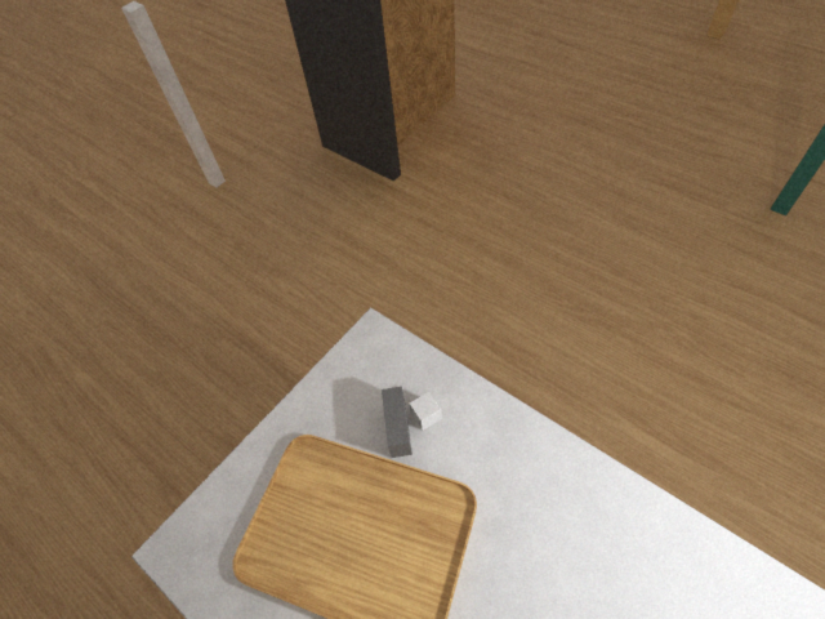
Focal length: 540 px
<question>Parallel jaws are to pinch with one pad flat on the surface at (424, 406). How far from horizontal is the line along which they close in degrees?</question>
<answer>90°</answer>
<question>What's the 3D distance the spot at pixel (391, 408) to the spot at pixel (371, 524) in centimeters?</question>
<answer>16.9 centimeters</answer>
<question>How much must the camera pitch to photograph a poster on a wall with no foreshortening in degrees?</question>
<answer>55°</answer>
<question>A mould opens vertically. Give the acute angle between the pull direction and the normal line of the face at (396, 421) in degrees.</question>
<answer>0°</answer>
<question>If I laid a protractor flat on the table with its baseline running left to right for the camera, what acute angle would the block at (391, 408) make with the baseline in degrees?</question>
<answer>82°</answer>
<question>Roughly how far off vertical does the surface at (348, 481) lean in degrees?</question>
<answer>90°</answer>
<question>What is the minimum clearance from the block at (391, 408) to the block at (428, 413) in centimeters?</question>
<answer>0.7 centimeters</answer>
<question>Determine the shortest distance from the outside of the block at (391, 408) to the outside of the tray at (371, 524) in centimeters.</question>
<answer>0.6 centimeters</answer>
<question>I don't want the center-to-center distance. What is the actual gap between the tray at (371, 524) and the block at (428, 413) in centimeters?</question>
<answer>6.3 centimeters</answer>
